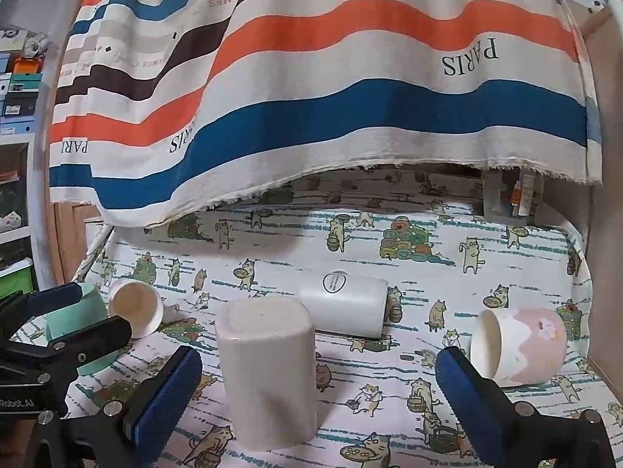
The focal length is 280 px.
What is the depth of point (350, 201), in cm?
47.7
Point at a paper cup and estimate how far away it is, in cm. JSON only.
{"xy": [517, 346], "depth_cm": 20.3}
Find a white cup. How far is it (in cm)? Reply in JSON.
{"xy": [343, 303], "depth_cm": 32.8}
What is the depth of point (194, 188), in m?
0.348
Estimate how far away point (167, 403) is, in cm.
7.7
